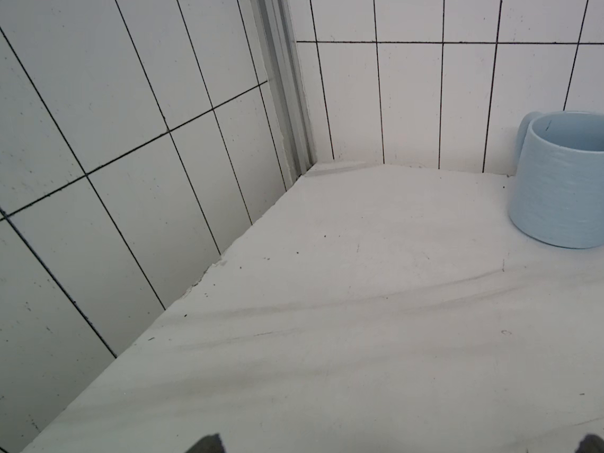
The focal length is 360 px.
Query: I'm wondering how far the spot at pixel 428,172 is from the spot at pixel 44,69. (Unit: centimeters)
Result: 34.0 cm.
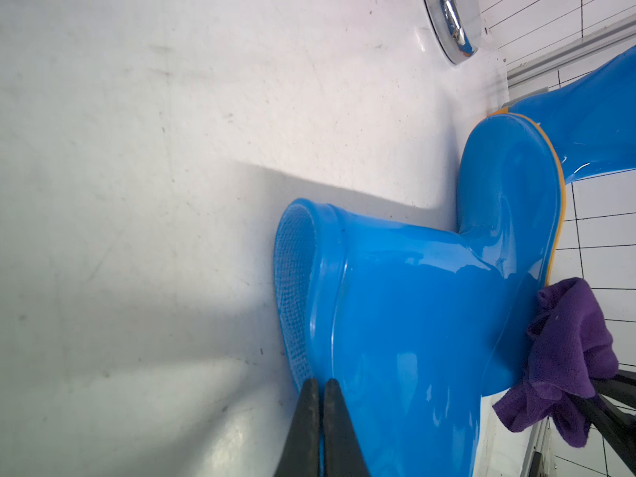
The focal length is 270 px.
Query: I'm wondering how far the spot at pixel 6,45 is from the spot at pixel 90,321. (Unit: centimeters)
Result: 6.3 cm.
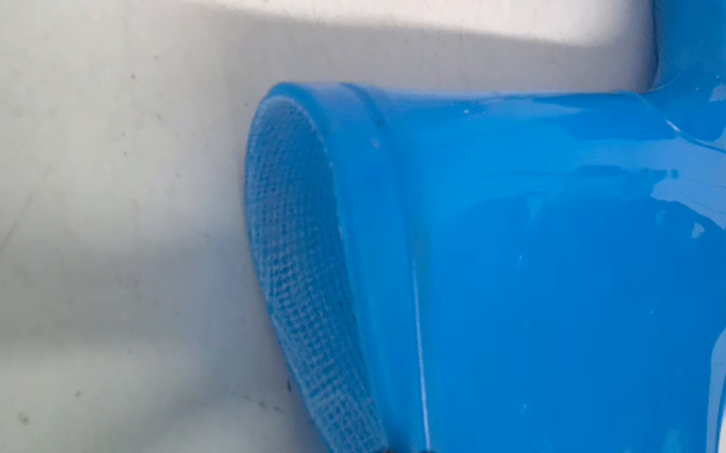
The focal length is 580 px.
Query: I'm wondering how far the spot at pixel 541,72 is from the spot at pixel 185,309. (Unit: centimeters)
Result: 14.5 cm.
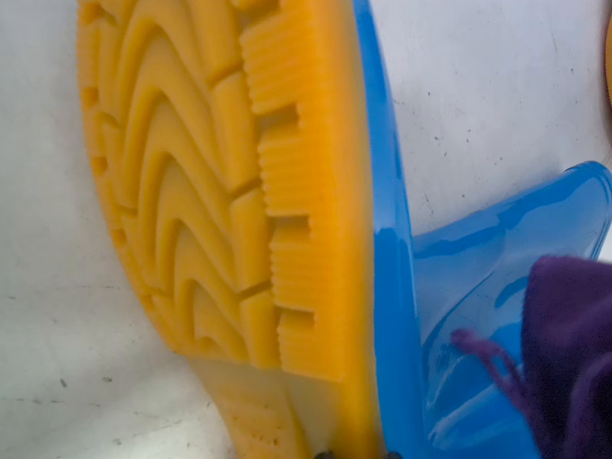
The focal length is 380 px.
Query: I'm wondering how far the spot at pixel 470,36 is from the spot at pixel 271,13. (Unit: centimeters)
Result: 18.2 cm.
